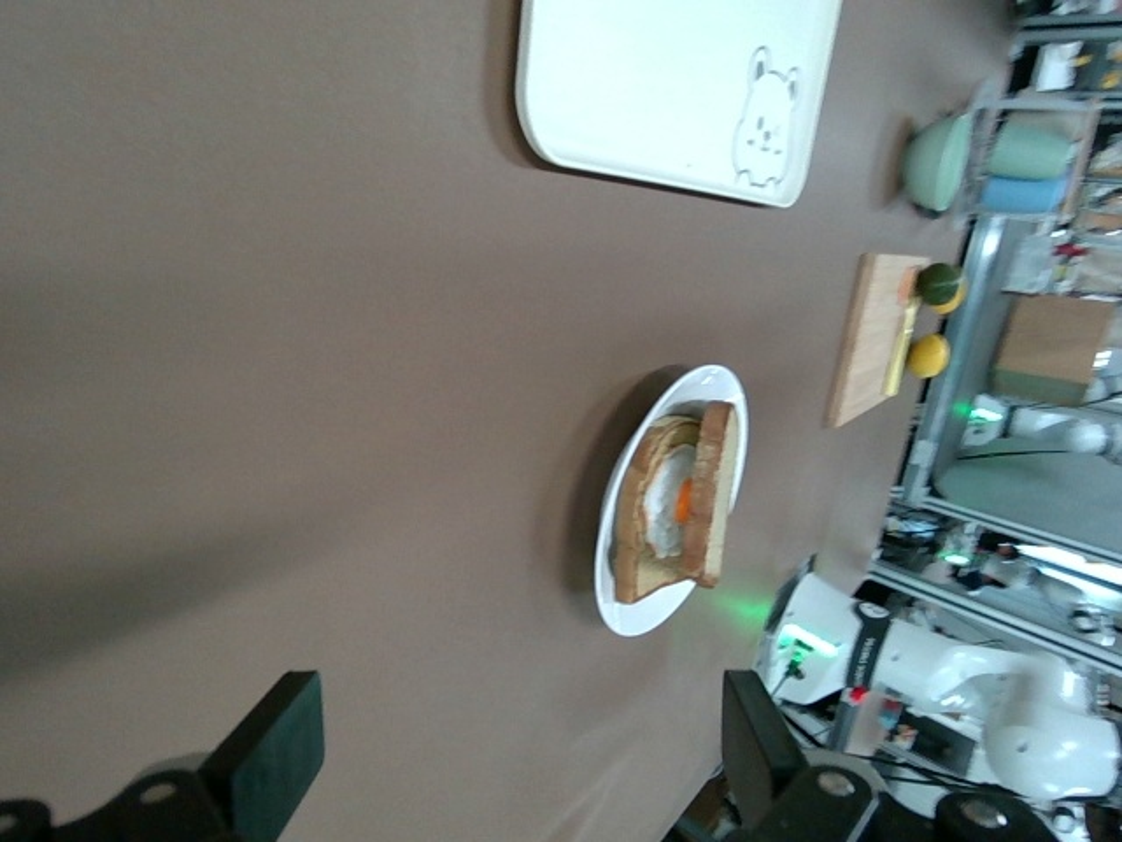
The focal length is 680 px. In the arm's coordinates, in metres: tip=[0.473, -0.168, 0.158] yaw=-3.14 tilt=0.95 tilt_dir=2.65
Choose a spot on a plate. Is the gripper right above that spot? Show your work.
Plate: pixel (633, 611)
Spot straight below the gripper: (208, 475)
Error right in the picture ≈ 0.255 m
Error up in the picture ≈ -0.236 m
Picture right, in the arm's axes = (cos(yaw), sin(yaw)) = (cos(-3.14), sin(-3.14)) = (-1.000, -0.002)
Picture up, in the arm's axes = (-sin(yaw), cos(yaw)) = (0.002, -1.000)
Move = error right × picture right + error up × picture up = 0.255 × (-1.000, -0.002) + (-0.236) × (0.002, -1.000) = (-0.255, 0.235) m
Goal = tip + move = (0.473, -0.168) + (-0.255, 0.235) = (0.218, 0.067) m
Length of the move = √((-0.255)² + 0.235²) = 0.347 m
Lined up (within 0.02 m)? 0.347 ≥ 0.02, so no
